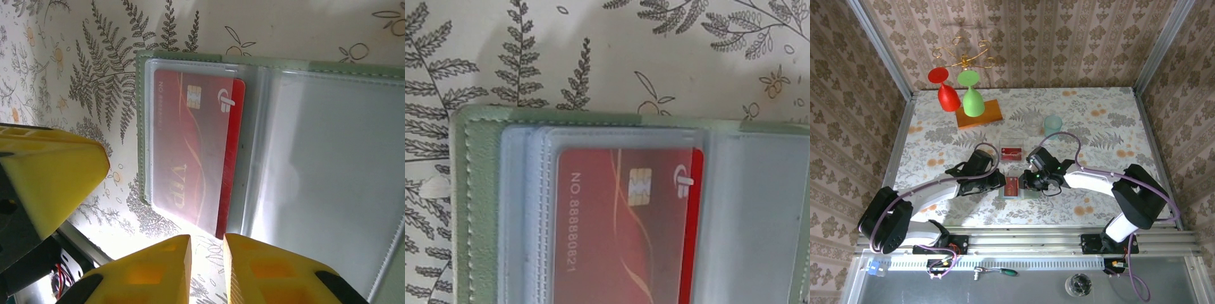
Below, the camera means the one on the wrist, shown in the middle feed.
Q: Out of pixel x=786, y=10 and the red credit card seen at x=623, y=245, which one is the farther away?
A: Pixel x=786, y=10
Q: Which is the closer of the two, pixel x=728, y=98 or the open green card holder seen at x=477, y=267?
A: The open green card holder seen at x=477, y=267
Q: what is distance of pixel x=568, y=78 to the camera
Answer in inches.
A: 5.0 inches
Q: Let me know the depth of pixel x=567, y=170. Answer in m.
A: 0.113 metres
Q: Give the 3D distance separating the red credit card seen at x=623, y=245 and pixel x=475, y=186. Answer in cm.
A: 4.5 centimetres
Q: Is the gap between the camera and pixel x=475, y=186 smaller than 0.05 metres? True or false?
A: False
